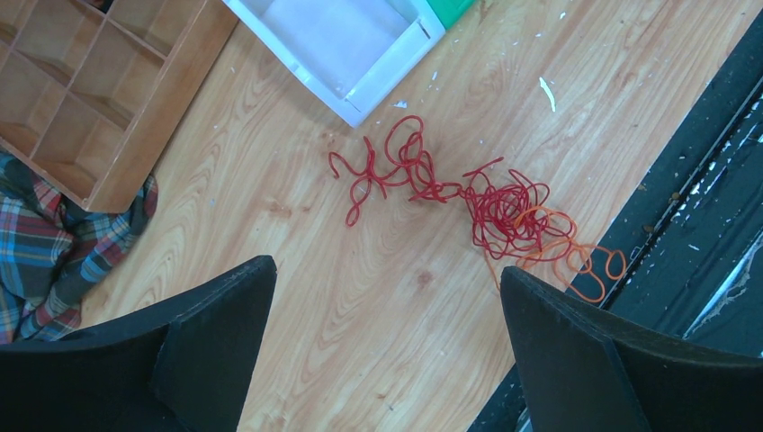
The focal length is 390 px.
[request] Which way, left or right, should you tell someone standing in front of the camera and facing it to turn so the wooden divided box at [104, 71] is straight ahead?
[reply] right
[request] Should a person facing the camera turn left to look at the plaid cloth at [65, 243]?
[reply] no
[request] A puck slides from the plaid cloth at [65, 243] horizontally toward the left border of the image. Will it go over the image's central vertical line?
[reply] no
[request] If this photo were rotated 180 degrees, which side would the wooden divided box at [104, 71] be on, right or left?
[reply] right
